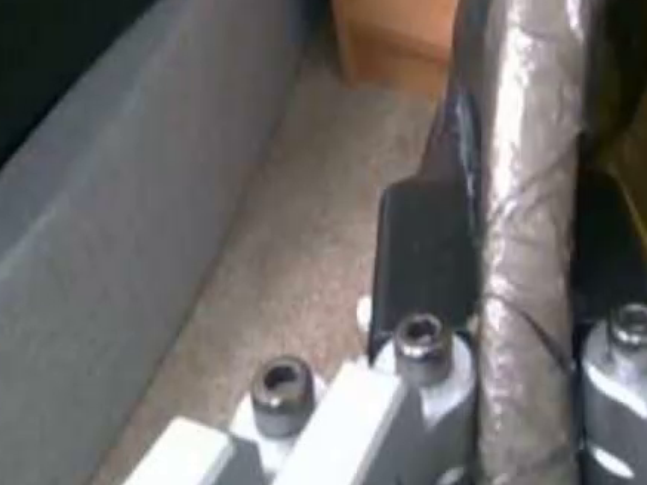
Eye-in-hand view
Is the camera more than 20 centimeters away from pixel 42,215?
yep
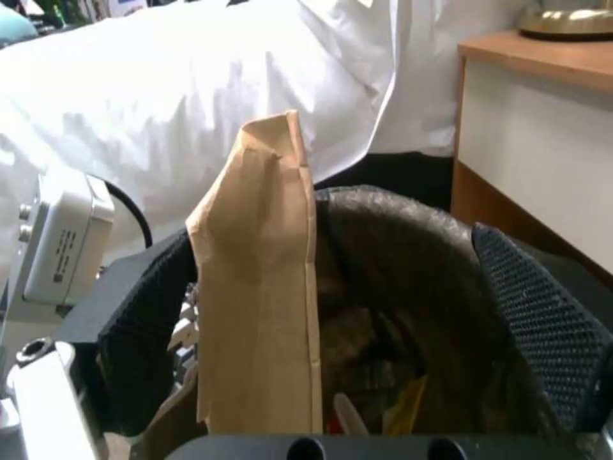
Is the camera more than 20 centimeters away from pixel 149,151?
yep
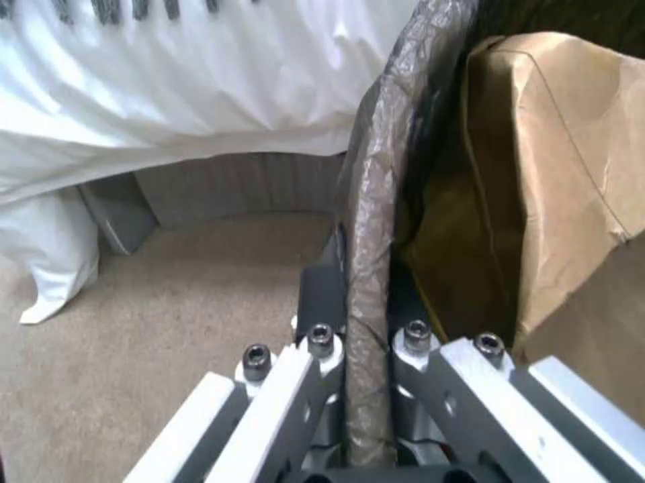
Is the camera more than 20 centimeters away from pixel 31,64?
yep
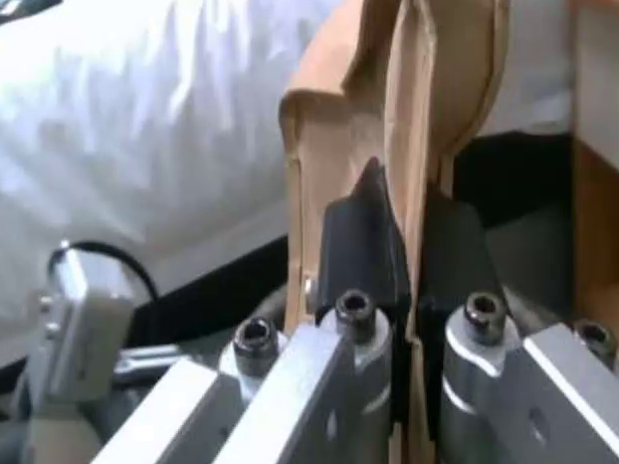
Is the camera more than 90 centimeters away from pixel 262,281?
nope
